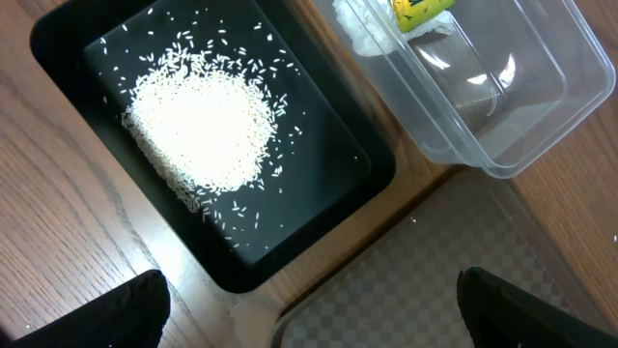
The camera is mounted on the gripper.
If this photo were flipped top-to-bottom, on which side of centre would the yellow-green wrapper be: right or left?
Right.
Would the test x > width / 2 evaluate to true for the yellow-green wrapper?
Yes.
